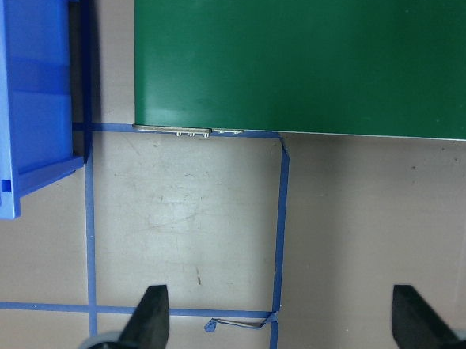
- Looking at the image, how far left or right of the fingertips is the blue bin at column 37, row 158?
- 0.229 m to the left.
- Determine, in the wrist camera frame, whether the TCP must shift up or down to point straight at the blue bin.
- Up.
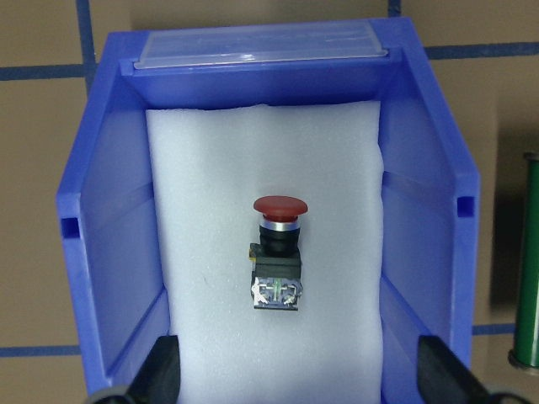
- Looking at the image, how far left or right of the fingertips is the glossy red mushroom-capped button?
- 0.005 m to the left.
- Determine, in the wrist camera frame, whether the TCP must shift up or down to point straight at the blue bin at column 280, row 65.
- Up.
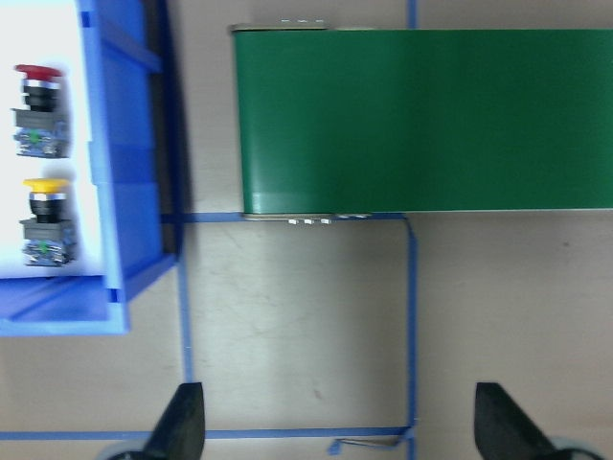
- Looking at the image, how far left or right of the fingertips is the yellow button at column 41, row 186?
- 0.252 m to the left.
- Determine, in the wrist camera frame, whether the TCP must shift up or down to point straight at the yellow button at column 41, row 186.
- Up.
